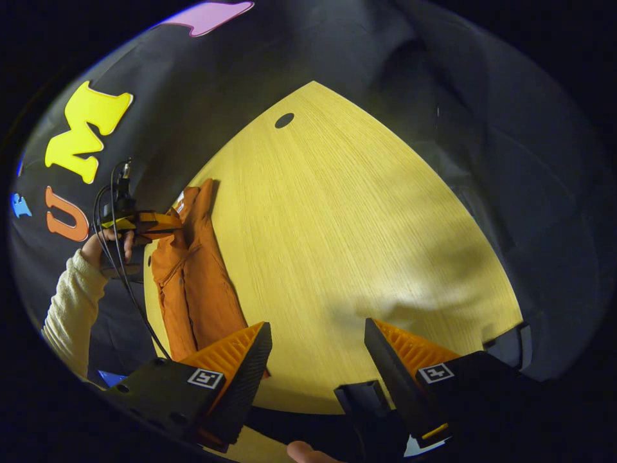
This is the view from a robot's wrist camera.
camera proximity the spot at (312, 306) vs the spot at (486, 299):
the spot at (486, 299)
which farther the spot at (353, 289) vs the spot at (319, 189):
the spot at (319, 189)
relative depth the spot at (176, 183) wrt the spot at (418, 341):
52 centimetres
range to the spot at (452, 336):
14 centimetres
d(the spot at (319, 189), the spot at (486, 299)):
27 centimetres
